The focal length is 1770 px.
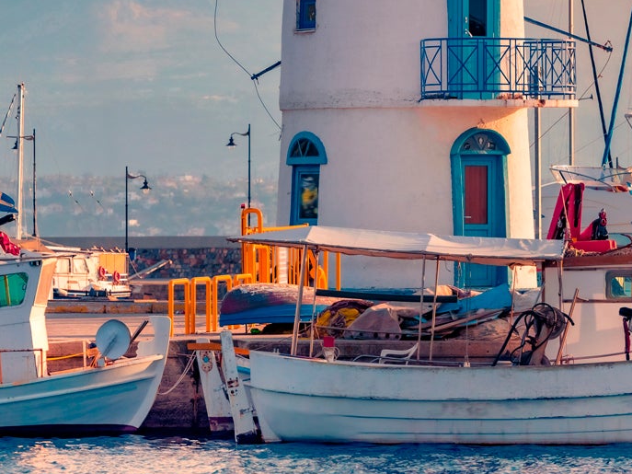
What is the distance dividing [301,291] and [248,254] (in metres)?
10.9

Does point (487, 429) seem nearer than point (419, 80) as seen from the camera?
Yes

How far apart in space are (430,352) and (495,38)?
11.1 metres

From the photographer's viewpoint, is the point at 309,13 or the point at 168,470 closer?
the point at 168,470

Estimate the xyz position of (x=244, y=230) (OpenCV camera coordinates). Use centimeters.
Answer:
(-173, -15, 4282)

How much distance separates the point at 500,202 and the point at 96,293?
18.3 m

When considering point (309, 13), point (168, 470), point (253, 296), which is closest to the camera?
point (168, 470)

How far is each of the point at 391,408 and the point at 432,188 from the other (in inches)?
415

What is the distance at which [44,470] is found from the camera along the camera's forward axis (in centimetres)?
2645

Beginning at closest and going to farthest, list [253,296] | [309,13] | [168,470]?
[168,470] → [253,296] → [309,13]

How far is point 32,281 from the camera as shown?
29.6 meters

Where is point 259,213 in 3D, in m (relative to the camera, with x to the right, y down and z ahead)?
(-1.35, -0.55, 42.69)

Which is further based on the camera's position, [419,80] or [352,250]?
[419,80]

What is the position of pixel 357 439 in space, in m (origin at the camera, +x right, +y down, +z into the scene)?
(0.66, 3.28, 29.13)

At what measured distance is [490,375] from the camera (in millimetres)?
28605

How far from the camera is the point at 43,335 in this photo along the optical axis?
3002 centimetres

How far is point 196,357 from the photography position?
3037cm

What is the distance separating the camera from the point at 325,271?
36.2 m

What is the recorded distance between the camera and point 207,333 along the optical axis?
32.9 meters

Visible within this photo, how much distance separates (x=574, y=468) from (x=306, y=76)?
14330 mm

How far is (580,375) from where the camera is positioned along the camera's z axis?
28.6 metres

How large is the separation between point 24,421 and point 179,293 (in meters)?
19.2

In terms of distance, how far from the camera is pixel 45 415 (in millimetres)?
29236
